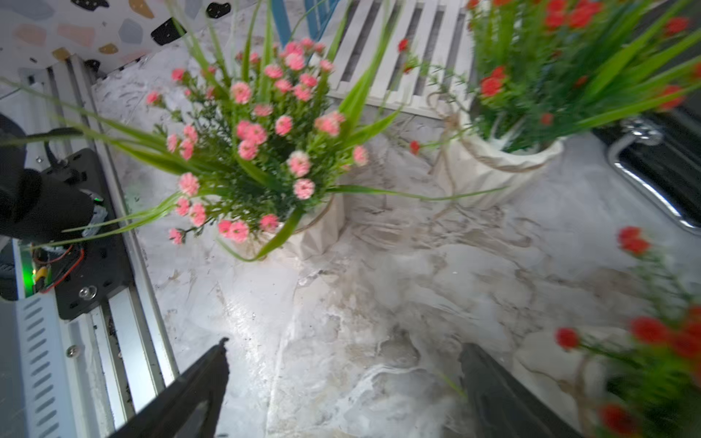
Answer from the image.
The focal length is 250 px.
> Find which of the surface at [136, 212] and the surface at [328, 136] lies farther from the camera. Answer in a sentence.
For the surface at [136, 212] versus the surface at [328, 136], the deeper object is the surface at [136, 212].
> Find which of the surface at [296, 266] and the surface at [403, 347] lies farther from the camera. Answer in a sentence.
For the surface at [296, 266] versus the surface at [403, 347], the deeper object is the surface at [296, 266].
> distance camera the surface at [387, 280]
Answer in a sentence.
The surface at [387, 280] appears at a camera distance of 244 millimeters.
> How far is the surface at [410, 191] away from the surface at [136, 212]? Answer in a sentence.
As the crow flies, the surface at [410, 191] to the surface at [136, 212] is 324 millimeters.
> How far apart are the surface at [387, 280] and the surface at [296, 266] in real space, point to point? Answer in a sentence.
The vector from the surface at [387, 280] to the surface at [296, 266] has a length of 95 millimeters.
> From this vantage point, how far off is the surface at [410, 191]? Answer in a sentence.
By my estimate, the surface at [410, 191] is 276 millimeters from the camera.
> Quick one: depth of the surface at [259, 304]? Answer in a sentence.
Relative to the camera, the surface at [259, 304] sits at a depth of 245 millimeters.
